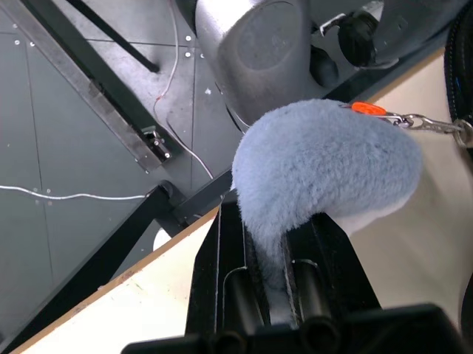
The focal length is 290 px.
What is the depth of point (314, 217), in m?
0.072
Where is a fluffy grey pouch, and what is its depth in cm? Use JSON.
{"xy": [325, 158], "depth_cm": 7.2}
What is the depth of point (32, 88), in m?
0.841
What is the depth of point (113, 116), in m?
0.831
